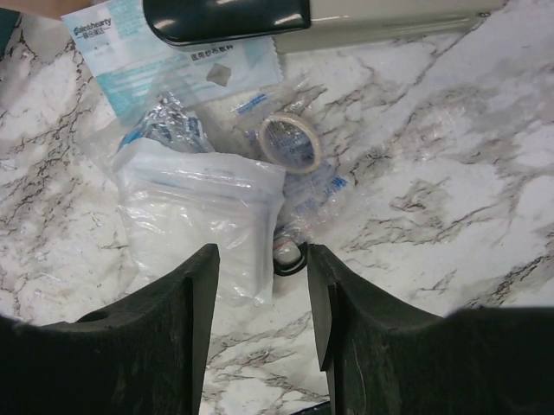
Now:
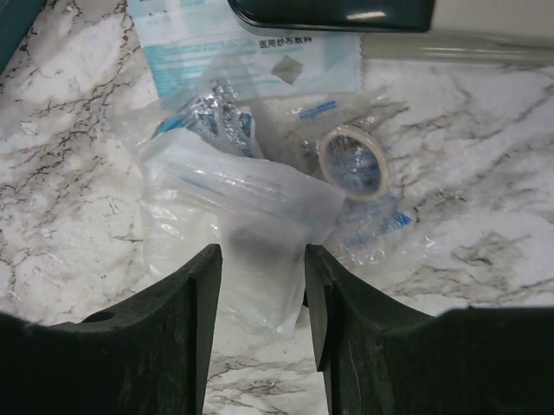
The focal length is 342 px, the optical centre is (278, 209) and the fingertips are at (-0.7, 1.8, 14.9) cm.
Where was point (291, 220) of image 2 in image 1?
[248, 200]
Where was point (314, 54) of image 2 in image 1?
[238, 58]
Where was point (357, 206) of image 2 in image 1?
[302, 178]
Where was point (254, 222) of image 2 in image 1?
[218, 207]
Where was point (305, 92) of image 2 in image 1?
[238, 91]
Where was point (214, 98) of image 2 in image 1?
[161, 108]
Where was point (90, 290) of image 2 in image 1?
[89, 301]
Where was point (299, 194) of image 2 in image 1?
[250, 176]
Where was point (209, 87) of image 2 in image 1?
[156, 101]
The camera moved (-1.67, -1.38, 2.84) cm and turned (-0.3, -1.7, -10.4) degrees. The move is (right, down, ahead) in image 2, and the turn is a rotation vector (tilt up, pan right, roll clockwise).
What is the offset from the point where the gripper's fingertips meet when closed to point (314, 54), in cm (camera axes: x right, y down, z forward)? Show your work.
Match in image 1: (238, 58)
Lens distortion: small
Without the rotation = (238, 58) rotated by (0.3, 1.7, 10.4) degrees = (276, 52)
Shift in x = 276 − 314 = -38 px
Pixels from centre = 276 − 278 = -2 px
Depth = (focal length × move right − pixels from centre × move ahead) ÷ shift = (342 × (-1.67) − (-2) × 2.84) ÷ (-38) = (-571.14 − (-5.68)) ÷ (-38) = -565.46 ÷ (-38) = 14.9 cm
Right of the camera = (x − centre x) × depth ÷ focal length = (314 − 278) × 14.9 ÷ 342 = 1.6 cm
Down from the camera = (y − centre y) × depth ÷ focal length = (54 − 209) × 14.9 ÷ 342 = -6.8 cm
Offset = (right, down, depth) − fingertips = (1.6, -6.8, 14.9) − (-0.7, 1.8, 14.9) = (2.3, -8.6, 0.0) cm
Would closing now pinch that exact spot? no
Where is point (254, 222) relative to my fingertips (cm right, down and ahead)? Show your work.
Match in image 1: (218, 207)
Lens distortion: small
Without the rotation = (218, 207) rotated by (0.3, 1.7, 10.4) degrees = (230, 195)
Shift in y = 195 − 222 = -27 px
Pixels from centre = 195 − 209 = -14 px
Depth = (focal length × move down − pixels from centre × move ahead) ÷ shift = (342 × (-1.38) − (-14) × 2.84) ÷ (-27) = (-471.96 − (-39.76)) ÷ (-27) = -432.2 ÷ (-27) = 16.0 cm
Right of the camera = (x − centre x) × depth ÷ focal length = (254 − 278) × 16.0 ÷ 342 = -1.1 cm
Down from the camera = (y − centre y) × depth ÷ focal length = (222 − 209) × 16.0 ÷ 342 = 0.6 cm
Offset = (right, down, depth) − fingertips = (-1.1, 0.6, 16.0) − (-0.7, 1.8, 14.9) = (-0.4, -1.2, 1.1) cm
Would closing now pinch that exact spot? no
